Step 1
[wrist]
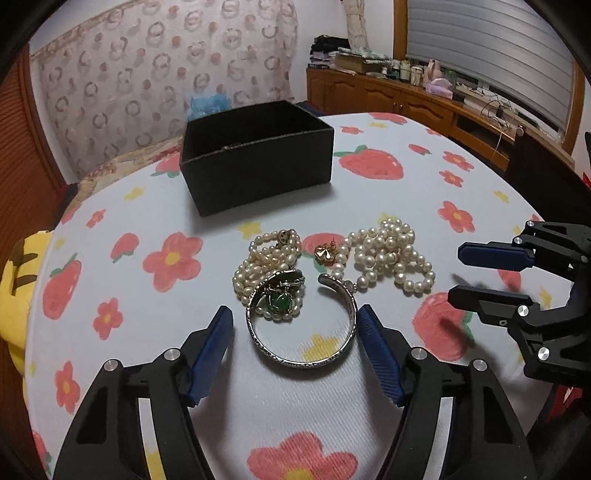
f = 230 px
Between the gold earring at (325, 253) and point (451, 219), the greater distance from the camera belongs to point (451, 219).
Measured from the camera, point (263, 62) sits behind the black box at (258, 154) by 52.0 inches.
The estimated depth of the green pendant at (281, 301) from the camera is 5.0 inches.
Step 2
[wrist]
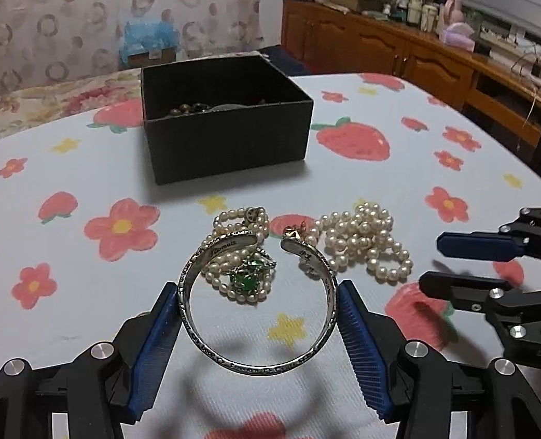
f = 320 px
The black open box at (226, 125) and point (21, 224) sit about 7.2 inches from each other.
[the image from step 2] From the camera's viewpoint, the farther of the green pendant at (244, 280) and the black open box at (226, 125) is the black open box.
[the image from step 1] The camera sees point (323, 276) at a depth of 5.4 inches.
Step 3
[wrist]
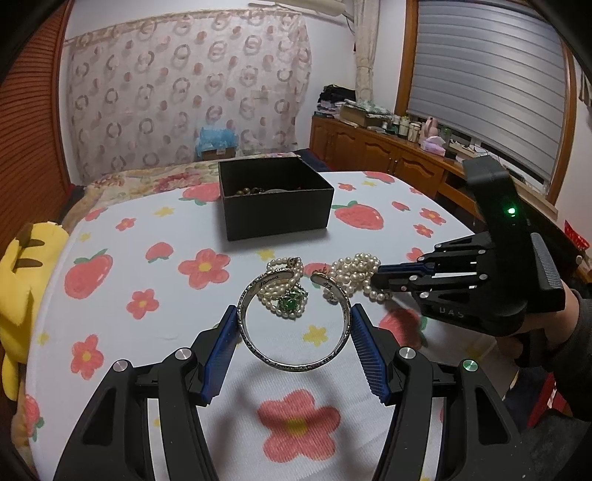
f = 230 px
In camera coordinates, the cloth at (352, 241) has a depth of 11.0 inches.
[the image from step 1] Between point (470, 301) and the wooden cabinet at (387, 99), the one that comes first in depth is point (470, 301).
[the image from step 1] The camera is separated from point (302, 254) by 6.3 inches.
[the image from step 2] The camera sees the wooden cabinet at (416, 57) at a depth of 48.9 inches.
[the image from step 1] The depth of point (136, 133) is 55.4 inches.
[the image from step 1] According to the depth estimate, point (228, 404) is 3.8 inches from the camera.
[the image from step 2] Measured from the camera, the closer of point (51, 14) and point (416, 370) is point (416, 370).
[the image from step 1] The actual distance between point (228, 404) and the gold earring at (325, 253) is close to 4.5 inches.
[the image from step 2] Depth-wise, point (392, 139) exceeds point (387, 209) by 3.2 inches.
